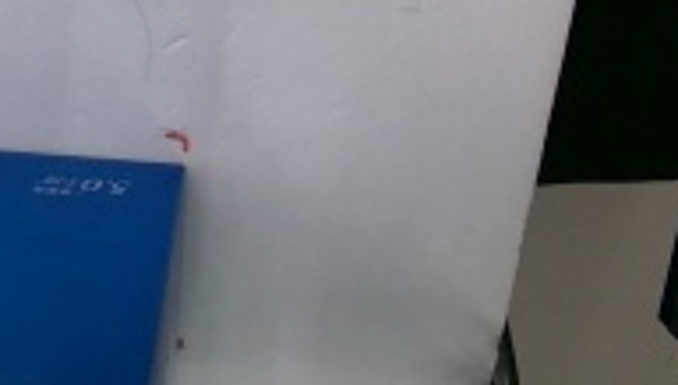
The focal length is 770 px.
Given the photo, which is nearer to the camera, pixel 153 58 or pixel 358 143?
pixel 153 58

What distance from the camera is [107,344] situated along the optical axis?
0.186 meters

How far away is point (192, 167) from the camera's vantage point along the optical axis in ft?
0.972

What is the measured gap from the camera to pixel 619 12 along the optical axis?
14.75 inches

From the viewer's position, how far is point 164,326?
203mm

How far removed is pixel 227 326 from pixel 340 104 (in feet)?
0.351

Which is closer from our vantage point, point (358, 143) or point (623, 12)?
point (358, 143)

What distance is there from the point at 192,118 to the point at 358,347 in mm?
124

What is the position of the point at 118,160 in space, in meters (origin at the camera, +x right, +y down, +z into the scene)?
(-0.086, -0.012, 0.288)

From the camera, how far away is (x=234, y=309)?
1.058 ft

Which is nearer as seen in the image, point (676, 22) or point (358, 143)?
point (358, 143)

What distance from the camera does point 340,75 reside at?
29.1cm

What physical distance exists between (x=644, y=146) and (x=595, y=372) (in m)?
0.768

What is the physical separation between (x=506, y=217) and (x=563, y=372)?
2.714 feet

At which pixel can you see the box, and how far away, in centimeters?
(30, 266), 21.3 centimeters

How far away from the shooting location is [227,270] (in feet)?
1.034

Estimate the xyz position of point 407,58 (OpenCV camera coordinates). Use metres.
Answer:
(0.025, -0.051, 0.293)

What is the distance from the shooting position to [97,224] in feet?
0.791
